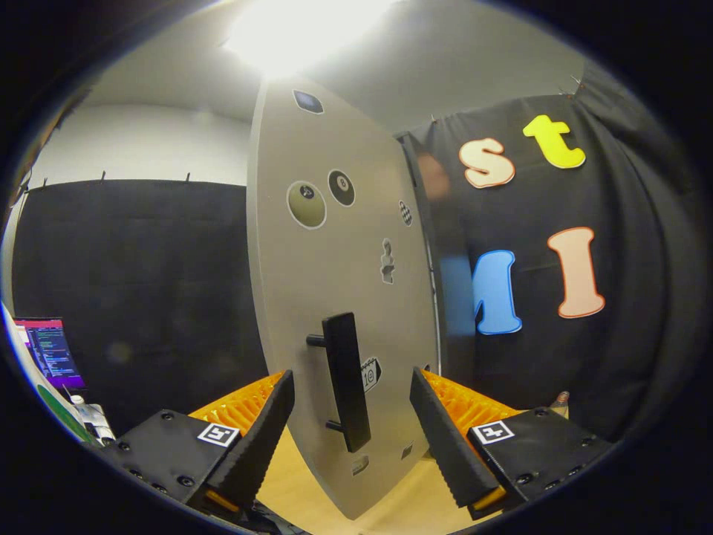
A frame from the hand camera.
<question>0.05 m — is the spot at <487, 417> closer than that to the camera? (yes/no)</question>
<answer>no</answer>
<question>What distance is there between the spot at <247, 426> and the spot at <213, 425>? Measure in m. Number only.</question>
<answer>0.017</answer>
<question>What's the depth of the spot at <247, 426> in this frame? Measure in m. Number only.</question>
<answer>0.075</answer>
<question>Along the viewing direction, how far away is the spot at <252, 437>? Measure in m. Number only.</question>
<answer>0.065</answer>
